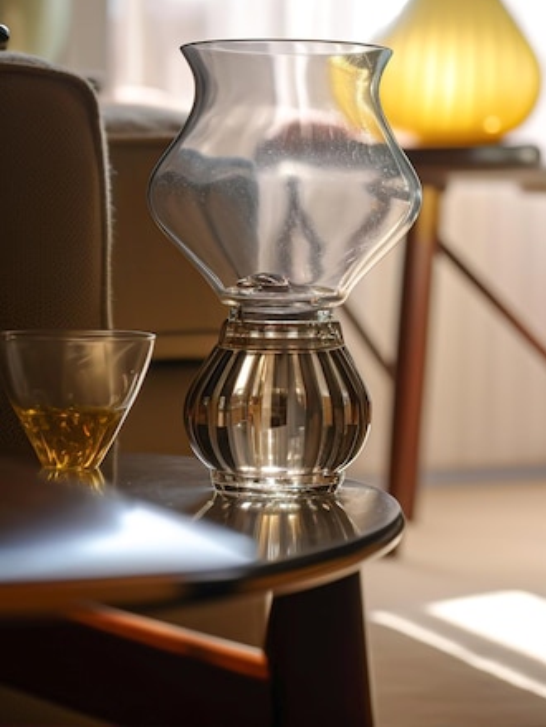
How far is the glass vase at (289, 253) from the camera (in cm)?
142.3
